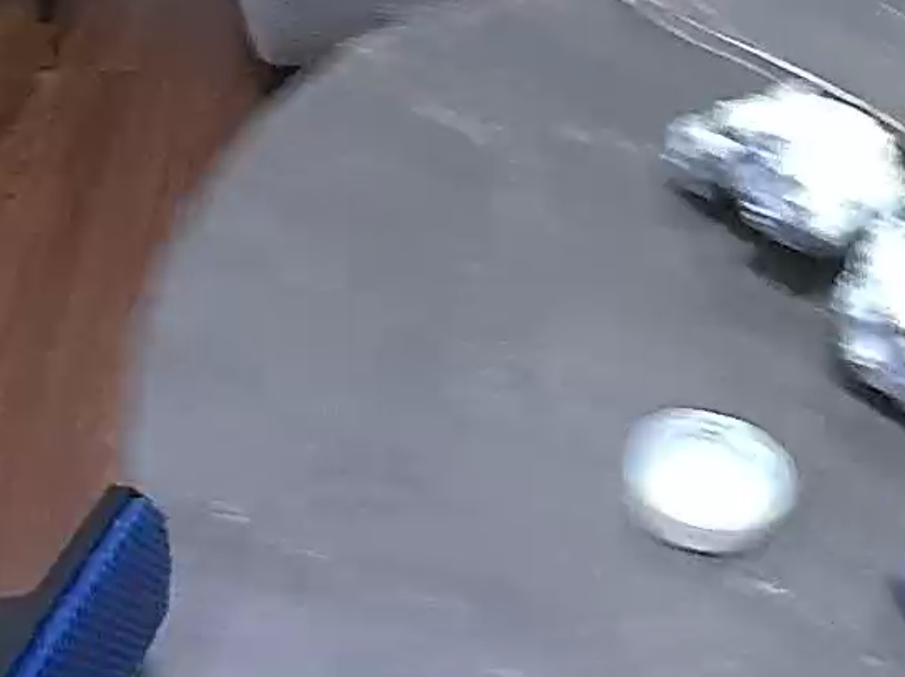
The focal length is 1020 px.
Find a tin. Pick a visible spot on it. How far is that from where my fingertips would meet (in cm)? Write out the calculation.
Where the fingertips would meet: pixel (533, 490), depth ≈ 13.1 cm
Tin: pixel (708, 478), depth ≈ 20.3 cm
Ahead = object depth − fingertip depth = 20.3 − 13.1 = 7.2 cm
Right of the fingertips ≈ 3.6 cm
Down from the fingertips ≈ 1.7 cm
Total distance = √(ahead² + right² + down²) = √(7.2² + 3.6² + 1.7²) = 8.2 cm
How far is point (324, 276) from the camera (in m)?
0.247
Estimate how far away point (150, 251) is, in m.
1.000
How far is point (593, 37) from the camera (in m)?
0.363
